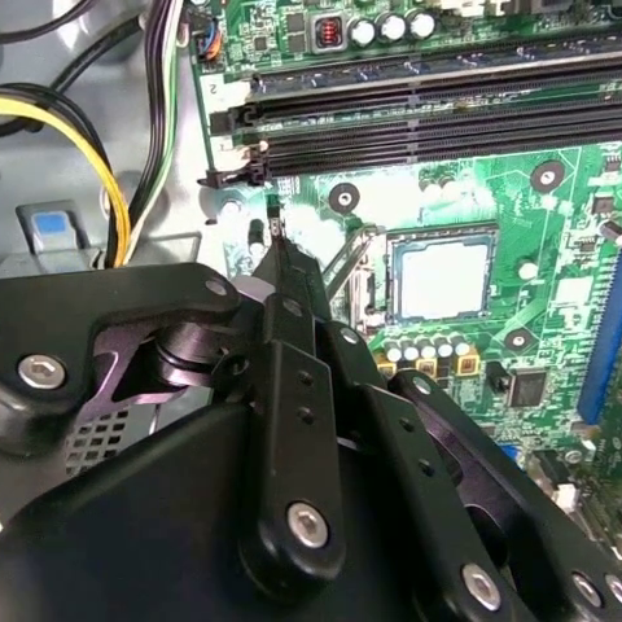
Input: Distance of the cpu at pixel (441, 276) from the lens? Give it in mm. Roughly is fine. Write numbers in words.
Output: Two hundred seven millimetres
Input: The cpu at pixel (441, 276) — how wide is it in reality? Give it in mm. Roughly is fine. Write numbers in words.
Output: Forty millimetres
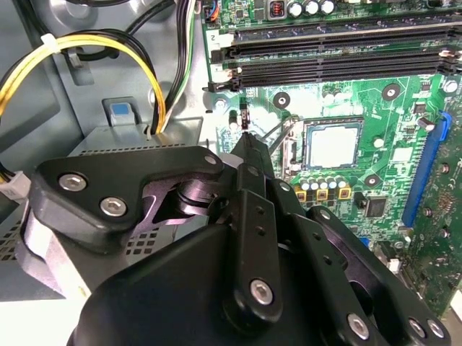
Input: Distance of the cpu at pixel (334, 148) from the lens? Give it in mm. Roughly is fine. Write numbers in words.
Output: Two hundred fifteen millimetres
